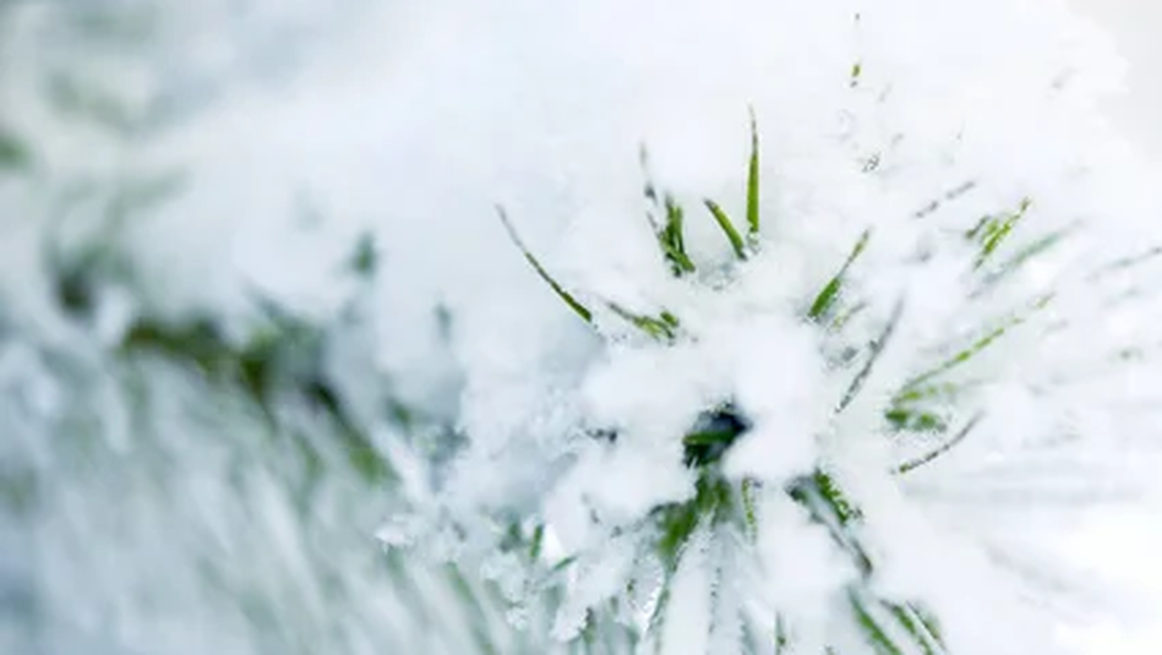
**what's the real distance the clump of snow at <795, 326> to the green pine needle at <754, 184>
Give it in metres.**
0.016 metres.

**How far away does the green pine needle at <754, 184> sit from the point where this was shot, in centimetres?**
23.7 centimetres.

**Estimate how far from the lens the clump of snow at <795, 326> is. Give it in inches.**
9.5 inches.

